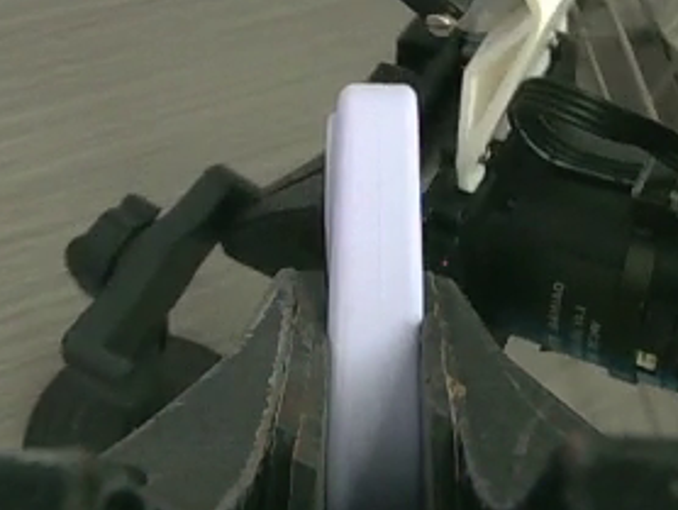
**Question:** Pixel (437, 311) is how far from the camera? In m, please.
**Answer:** Approximately 0.120 m.

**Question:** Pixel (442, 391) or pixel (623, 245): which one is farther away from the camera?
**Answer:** Pixel (623, 245).

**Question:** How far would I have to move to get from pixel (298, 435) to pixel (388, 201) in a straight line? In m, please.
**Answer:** Approximately 0.047 m.

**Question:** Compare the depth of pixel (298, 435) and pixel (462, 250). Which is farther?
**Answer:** Pixel (462, 250).

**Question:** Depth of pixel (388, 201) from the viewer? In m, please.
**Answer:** Approximately 0.126 m.

